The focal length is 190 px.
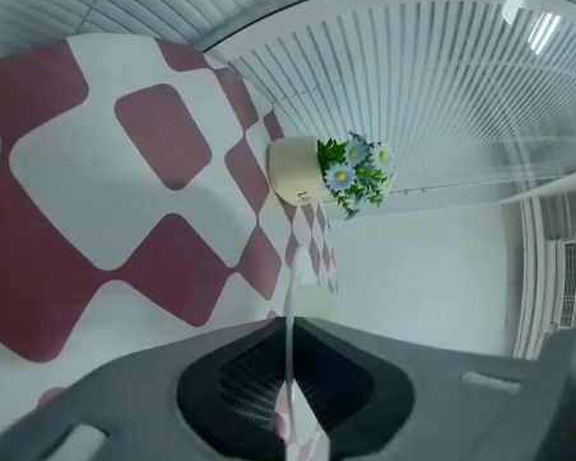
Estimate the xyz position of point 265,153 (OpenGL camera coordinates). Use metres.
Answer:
(-0.035, 0.121, -0.288)

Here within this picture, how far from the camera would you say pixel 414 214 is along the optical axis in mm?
2144

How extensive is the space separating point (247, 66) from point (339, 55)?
0.505 ft

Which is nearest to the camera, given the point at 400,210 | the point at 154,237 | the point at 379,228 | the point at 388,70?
the point at 154,237

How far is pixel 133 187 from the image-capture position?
0.112m

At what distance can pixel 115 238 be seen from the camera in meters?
0.099

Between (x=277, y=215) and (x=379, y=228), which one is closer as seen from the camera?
(x=277, y=215)

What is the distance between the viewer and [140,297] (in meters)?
0.110

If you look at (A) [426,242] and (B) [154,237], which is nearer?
(B) [154,237]

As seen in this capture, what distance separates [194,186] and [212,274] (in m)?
0.083

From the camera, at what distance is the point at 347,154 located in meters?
0.212

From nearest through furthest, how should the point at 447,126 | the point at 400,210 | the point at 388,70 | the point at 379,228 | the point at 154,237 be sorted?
the point at 154,237 < the point at 388,70 < the point at 447,126 < the point at 400,210 < the point at 379,228

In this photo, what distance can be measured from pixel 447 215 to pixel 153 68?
111.14 inches

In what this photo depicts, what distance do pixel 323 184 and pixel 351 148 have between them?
76 millimetres

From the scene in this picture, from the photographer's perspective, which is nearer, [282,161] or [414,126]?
[282,161]

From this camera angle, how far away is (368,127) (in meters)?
0.450

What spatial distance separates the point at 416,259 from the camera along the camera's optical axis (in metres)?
2.138

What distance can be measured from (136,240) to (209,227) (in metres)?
0.070

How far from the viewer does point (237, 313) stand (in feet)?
0.639

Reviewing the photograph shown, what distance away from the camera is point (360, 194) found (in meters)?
0.257

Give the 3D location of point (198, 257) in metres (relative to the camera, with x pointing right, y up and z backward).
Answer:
(-0.079, -0.024, -0.160)

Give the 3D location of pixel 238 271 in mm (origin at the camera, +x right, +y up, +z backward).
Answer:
(-54, -46, -208)

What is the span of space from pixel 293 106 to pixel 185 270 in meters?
0.387
